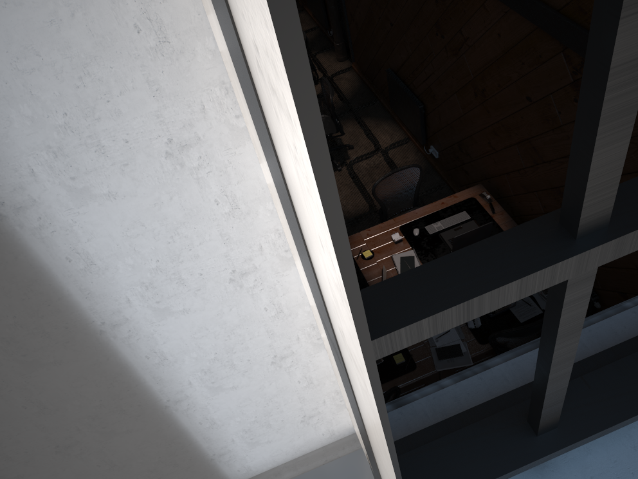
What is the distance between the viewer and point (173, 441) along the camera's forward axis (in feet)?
5.23

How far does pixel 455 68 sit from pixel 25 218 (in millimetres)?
5368

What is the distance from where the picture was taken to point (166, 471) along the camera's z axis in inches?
66.5

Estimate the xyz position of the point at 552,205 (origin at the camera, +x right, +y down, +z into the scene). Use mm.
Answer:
(2003, -295, 4899)

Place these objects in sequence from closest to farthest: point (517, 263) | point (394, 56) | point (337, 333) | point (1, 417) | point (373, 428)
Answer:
point (337, 333) < point (373, 428) < point (517, 263) < point (1, 417) < point (394, 56)

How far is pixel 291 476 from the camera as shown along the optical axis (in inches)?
78.3

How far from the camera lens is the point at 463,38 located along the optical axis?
5305 mm

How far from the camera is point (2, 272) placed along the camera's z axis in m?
1.03

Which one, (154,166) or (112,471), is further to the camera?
(112,471)

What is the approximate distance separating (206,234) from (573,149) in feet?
2.22

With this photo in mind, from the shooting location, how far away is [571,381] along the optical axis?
1608mm

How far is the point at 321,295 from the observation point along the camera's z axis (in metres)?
0.74

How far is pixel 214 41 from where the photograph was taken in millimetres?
880

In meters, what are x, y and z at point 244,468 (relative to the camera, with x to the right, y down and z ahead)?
(-0.24, 0.74, 1.84)

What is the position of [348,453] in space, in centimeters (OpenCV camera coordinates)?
(11, 76, 202)

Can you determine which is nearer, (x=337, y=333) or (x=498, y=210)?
(x=337, y=333)

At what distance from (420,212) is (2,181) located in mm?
5137

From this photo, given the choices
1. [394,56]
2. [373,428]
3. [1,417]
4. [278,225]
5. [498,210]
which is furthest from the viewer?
[394,56]

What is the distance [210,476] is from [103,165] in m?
1.21

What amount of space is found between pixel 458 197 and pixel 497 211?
0.42m

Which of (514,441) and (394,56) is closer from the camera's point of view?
(514,441)

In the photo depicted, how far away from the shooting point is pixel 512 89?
4813mm

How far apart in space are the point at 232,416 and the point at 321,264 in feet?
3.84
